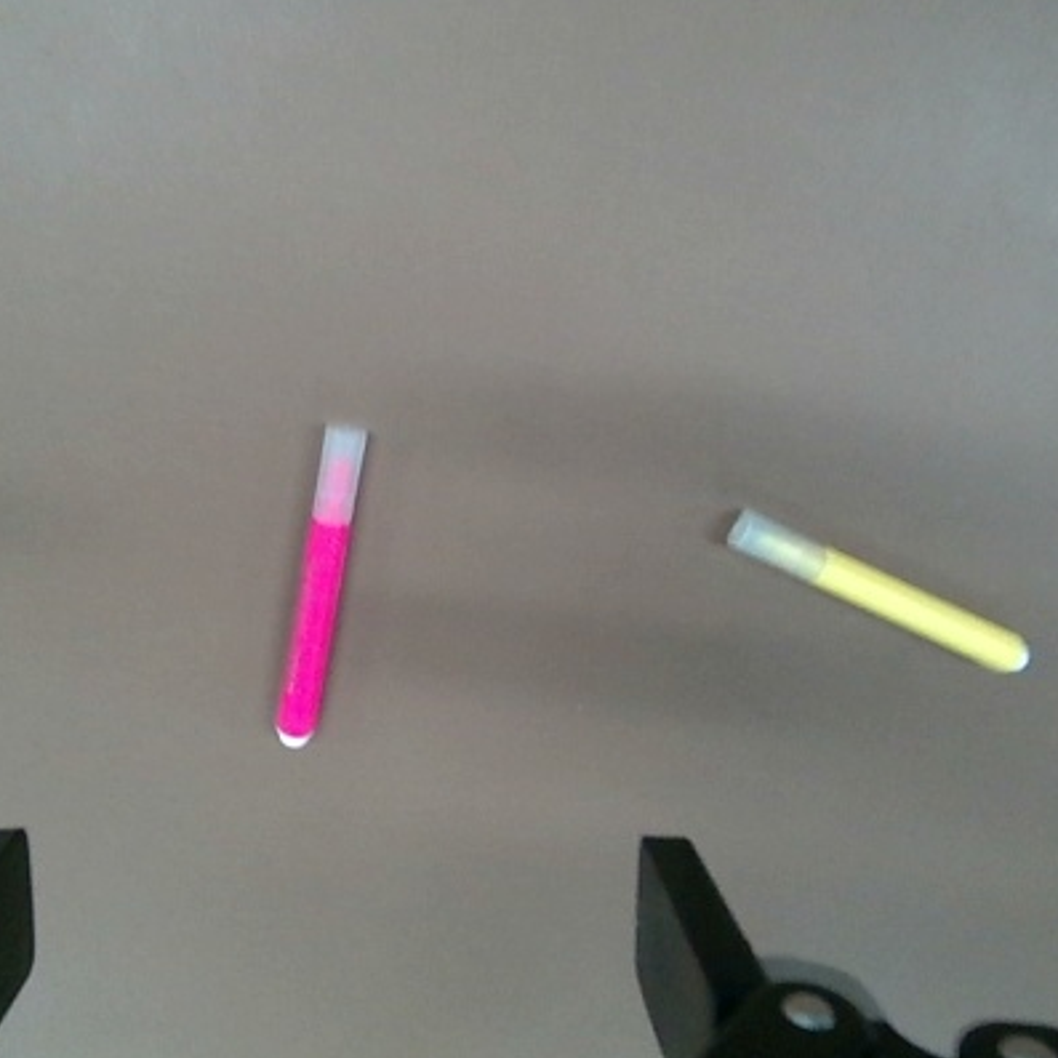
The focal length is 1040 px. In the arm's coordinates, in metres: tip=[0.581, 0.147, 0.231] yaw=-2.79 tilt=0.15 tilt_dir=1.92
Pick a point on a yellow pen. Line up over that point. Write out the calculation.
Yellow pen: at (880, 592)
Where the gripper would land: (379, 480)
Offset right in the image ≈ 0.194 m
Offset up in the image ≈ -0.045 m
Image right, in the arm's axes = (cos(yaw), sin(yaw)) = (cos(-2.79), sin(-2.79)) = (-0.939, -0.344)
Image up, in the arm's axes = (-sin(yaw), cos(yaw)) = (0.344, -0.939)
Move = offset right × image right + offset up × image up = 0.194 × (-0.939, -0.344) + (-0.045) × (0.344, -0.939) = (-0.198, -0.024) m
New position = tip + move = (0.581, 0.147) + (-0.198, -0.024) = (0.383, 0.123) m
Length of the move = √((-0.198)² + (-0.024)²) = 0.199 m
Already lined up (within 0.02 m)? 0.199 ≥ 0.02, so no
